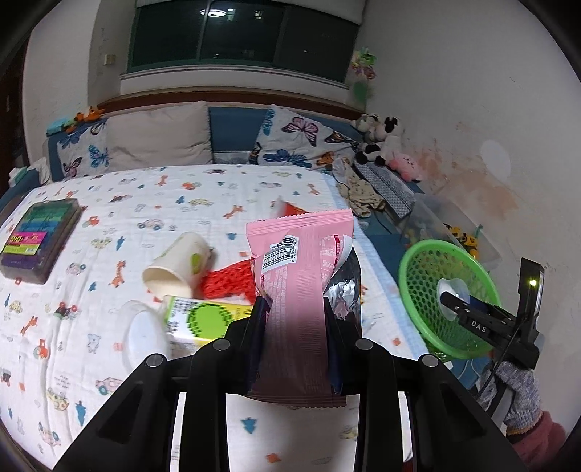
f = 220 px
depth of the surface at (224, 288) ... 26.6 cm
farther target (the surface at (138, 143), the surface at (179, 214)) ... the surface at (138, 143)
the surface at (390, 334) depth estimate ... 28.3 cm
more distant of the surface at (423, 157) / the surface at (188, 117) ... the surface at (423, 157)
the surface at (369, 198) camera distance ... 111.2 cm
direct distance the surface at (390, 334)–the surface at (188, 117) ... 120.0 cm
